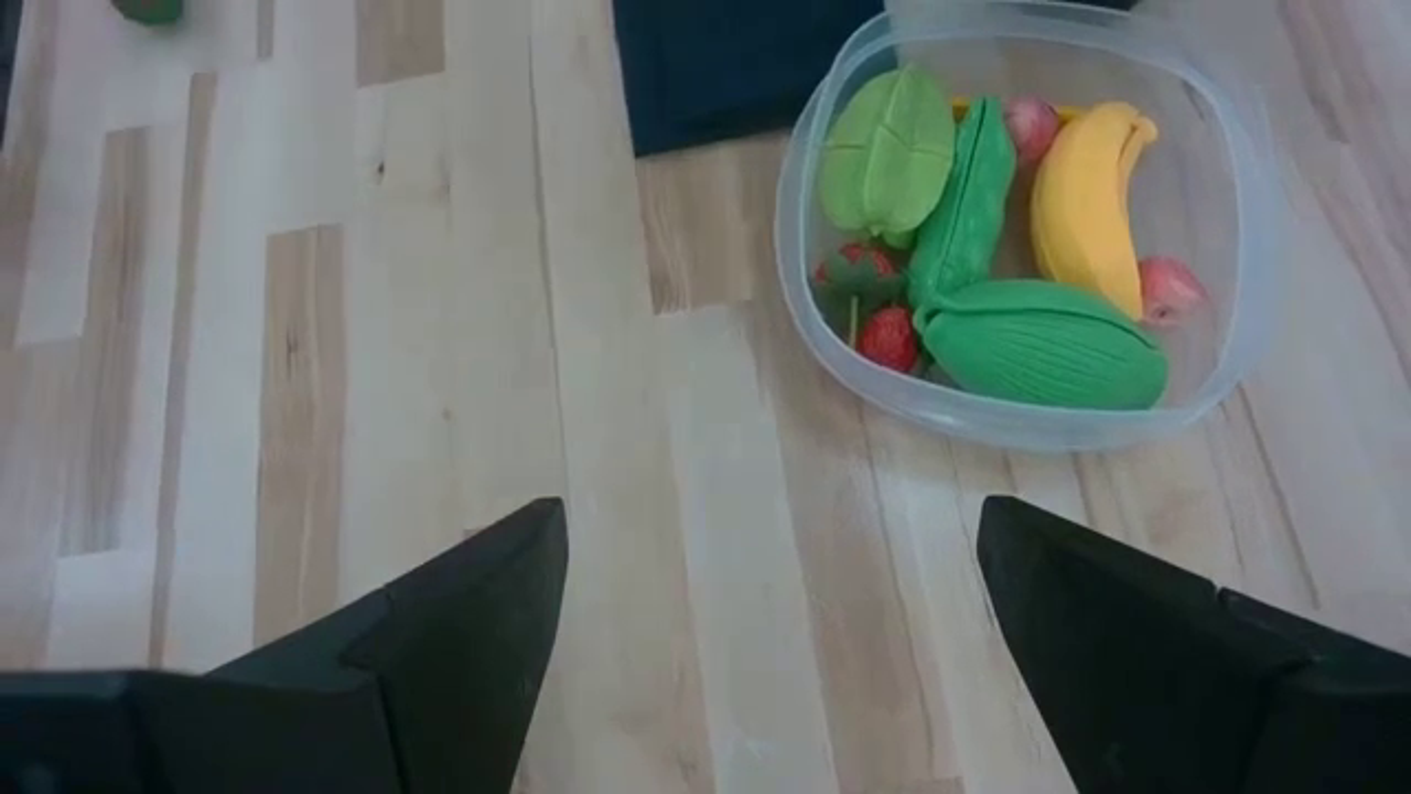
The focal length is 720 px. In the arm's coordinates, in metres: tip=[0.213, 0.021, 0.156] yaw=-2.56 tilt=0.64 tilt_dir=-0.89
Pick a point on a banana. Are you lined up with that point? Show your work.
Banana: at (1085, 250)
Spot straight below the gripper: (770, 573)
Error right in the image ≈ 0.121 m
Error up in the image ≈ 0.117 m
Image right, in the arm's axes = (cos(yaw), sin(yaw)) = (cos(-2.56), sin(-2.56)) = (-0.836, -0.549)
Image up, in the arm's axes = (-sin(yaw), cos(yaw)) = (0.549, -0.836)
Move = error right × image right + error up × image up = 0.121 × (-0.836, -0.549) + 0.117 × (0.549, -0.836) = (-0.037, -0.164) m
Target = tip + move = (0.213, 0.021) + (-0.037, -0.164) = (0.176, -0.143) m
Length of the move = √((-0.037)² + (-0.164)²) = 0.168 m
Lined up (within 0.02 m)? 0.168 ≥ 0.02, so no
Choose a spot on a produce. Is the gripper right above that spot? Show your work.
Produce: at (889, 146)
Spot straight below the gripper: (770, 573)
Error right in the image ≈ 0.049 m
Error up in the image ≈ 0.157 m
Image right, in the arm's axes = (cos(yaw), sin(yaw)) = (cos(-2.56), sin(-2.56)) = (-0.836, -0.549)
Image up, in the arm's axes = (-sin(yaw), cos(yaw)) = (0.549, -0.836)
Move = error right × image right + error up × image up = 0.049 × (-0.836, -0.549) + 0.157 × (0.549, -0.836) = (0.045, -0.158) m
Target = tip + move = (0.213, 0.021) + (0.045, -0.158) = (0.258, -0.137) m
Length of the move = √(0.045² + (-0.158)²) = 0.164 m
Lined up (within 0.02 m)? 0.164 ≥ 0.02, so no
